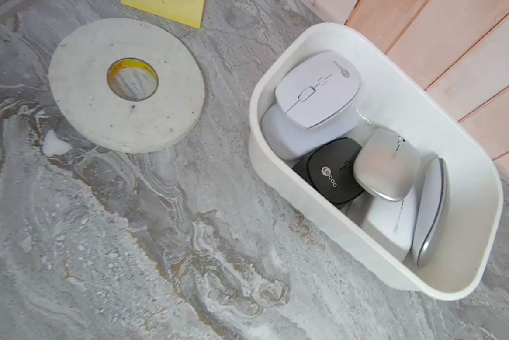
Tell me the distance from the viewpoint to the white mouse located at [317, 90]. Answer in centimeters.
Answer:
27.1 cm.
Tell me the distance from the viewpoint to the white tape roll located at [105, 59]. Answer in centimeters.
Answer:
25.6 cm.
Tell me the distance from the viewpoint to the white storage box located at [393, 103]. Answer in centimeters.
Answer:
31.2 cm.
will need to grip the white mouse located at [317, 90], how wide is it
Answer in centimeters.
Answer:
5.5 cm.
